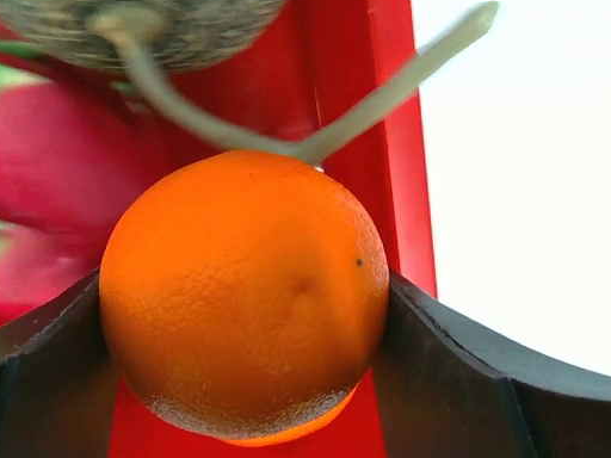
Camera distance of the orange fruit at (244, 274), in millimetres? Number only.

102

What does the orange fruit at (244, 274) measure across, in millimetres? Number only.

72

